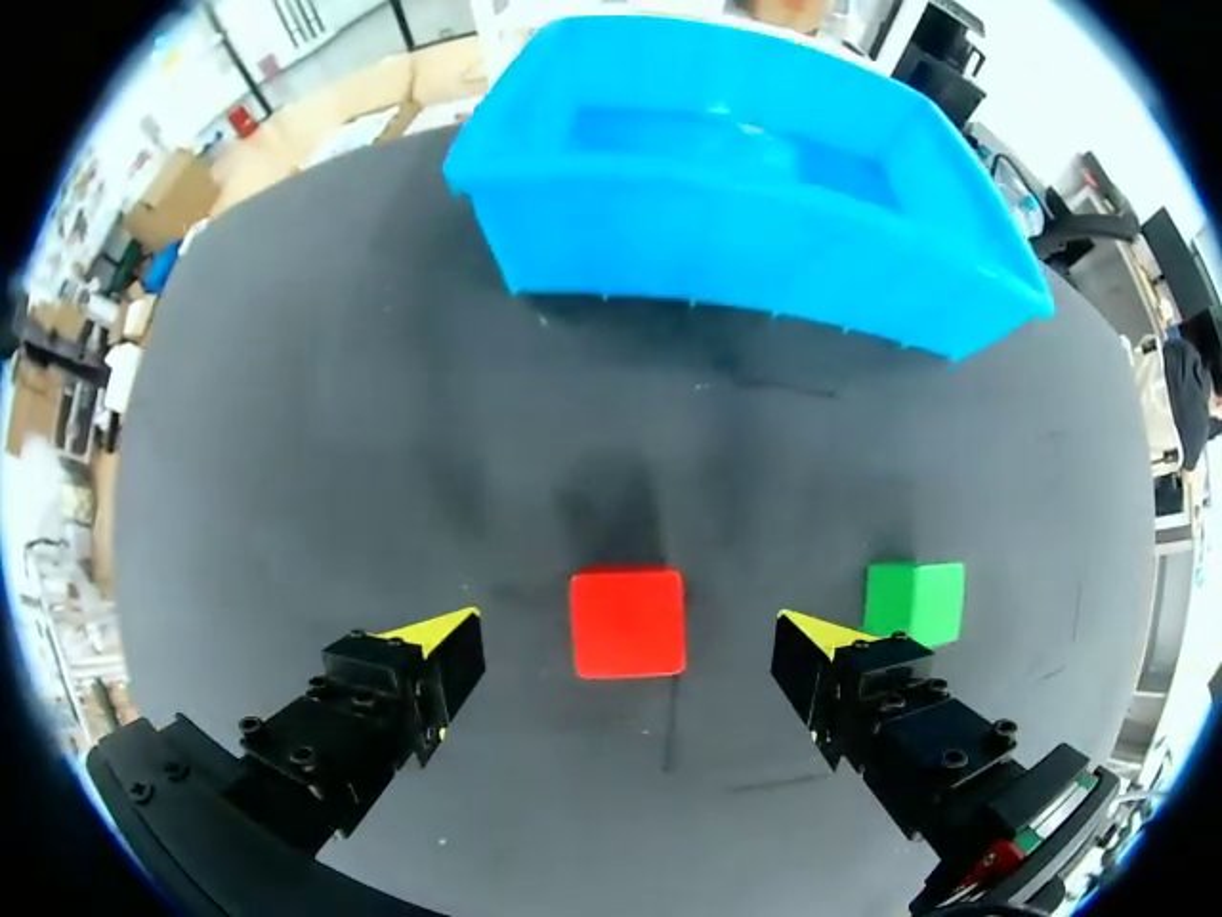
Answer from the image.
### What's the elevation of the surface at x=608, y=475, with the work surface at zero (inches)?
0.0 inches

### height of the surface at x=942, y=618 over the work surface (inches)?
1.1 inches

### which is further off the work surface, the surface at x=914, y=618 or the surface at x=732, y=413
the surface at x=914, y=618

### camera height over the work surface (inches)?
5.3 inches

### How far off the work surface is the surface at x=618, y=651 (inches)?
1.1 inches

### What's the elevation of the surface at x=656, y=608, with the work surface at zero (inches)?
1.1 inches

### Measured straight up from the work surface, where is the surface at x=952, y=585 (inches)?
1.1 inches

